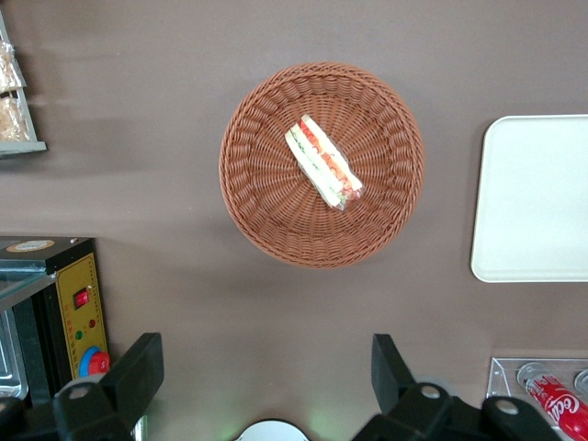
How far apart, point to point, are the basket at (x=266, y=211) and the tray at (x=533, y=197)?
42.3 centimeters.
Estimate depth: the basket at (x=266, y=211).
57.2 centimeters.
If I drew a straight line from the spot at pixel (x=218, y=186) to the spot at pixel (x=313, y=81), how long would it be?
22.0 centimeters.
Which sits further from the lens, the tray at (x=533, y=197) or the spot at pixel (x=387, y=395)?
The tray at (x=533, y=197).
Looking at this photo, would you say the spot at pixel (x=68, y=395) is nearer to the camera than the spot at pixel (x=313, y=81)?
Yep.
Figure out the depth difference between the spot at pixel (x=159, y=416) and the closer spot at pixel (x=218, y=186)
11.3 centimeters.
